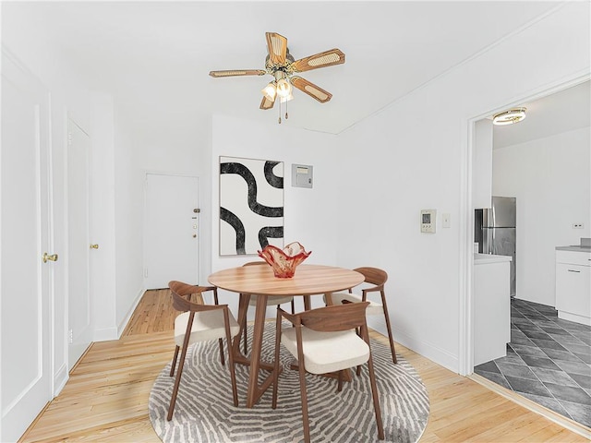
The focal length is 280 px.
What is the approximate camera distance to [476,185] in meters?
2.39

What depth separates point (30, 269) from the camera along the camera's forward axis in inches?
64.3

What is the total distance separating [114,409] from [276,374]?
1.06m

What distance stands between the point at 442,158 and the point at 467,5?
1.08 metres

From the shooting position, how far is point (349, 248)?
3.67 metres

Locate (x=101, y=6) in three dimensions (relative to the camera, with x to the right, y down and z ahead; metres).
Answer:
(-1.15, -1.26, 1.65)

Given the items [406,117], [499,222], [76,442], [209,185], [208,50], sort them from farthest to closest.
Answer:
[499,222], [209,185], [406,117], [208,50], [76,442]

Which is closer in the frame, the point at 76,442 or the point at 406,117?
the point at 76,442

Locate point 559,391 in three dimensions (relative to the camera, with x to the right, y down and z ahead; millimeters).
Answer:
(1857, 1200, 1971)

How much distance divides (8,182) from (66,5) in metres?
1.09

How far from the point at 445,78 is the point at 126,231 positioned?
3693 mm

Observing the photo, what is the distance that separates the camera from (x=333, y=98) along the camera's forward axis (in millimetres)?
2824

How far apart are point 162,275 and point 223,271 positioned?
3.02m

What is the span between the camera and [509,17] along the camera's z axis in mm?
1722

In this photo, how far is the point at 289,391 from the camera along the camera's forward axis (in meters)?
1.97

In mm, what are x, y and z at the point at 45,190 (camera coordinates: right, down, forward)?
(-1609, -199, 1803)

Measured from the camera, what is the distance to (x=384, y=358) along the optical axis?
2.45 meters

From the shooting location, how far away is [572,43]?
1600mm

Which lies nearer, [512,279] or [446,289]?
[446,289]

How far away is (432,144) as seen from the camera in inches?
98.0

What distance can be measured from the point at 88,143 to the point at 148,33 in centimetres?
140

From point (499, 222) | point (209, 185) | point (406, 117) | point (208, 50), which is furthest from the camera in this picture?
point (499, 222)

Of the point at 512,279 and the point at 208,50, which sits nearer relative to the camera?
the point at 208,50
